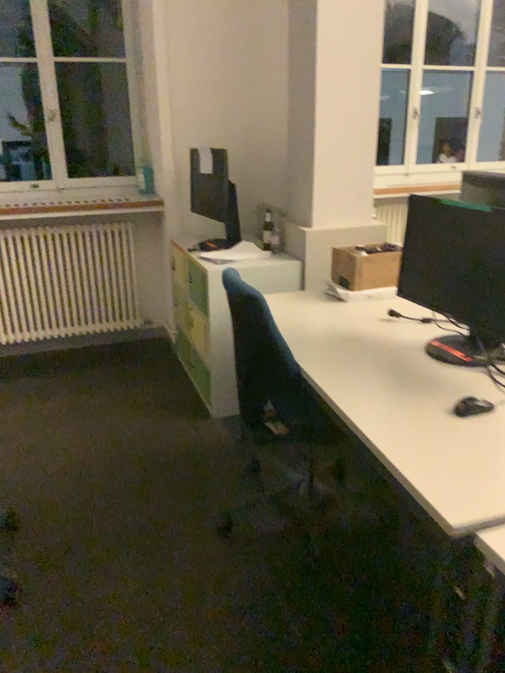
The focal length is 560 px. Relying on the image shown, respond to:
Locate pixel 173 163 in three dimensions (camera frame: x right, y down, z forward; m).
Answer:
(-0.49, -1.06, 3.56)

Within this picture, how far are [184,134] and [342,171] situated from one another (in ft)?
3.72

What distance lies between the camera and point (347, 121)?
2.70 meters

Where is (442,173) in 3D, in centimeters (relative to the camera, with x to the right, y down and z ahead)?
(145, -118, 424)

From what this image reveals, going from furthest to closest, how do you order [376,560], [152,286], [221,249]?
[152,286], [221,249], [376,560]

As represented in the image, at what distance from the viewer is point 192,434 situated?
2.81 m

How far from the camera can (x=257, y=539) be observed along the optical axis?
2080mm

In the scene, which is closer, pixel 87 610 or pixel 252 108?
pixel 87 610

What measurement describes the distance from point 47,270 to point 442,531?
317cm

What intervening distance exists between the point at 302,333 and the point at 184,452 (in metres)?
0.97

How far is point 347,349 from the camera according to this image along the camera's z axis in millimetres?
1893

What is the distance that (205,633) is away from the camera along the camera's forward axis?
169 centimetres

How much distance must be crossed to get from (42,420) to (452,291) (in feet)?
7.14

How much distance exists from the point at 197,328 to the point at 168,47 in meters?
1.64

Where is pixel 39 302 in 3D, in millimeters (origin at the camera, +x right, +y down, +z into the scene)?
(-1400, -177, 3691)

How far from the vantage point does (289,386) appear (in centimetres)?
181

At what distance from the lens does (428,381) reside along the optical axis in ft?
5.45

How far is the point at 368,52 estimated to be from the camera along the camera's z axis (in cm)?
264

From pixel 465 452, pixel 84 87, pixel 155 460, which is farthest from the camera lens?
pixel 84 87

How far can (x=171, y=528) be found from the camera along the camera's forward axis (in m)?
2.13

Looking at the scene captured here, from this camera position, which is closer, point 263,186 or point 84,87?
point 263,186

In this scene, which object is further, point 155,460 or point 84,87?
point 84,87

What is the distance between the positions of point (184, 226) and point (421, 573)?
2601 millimetres
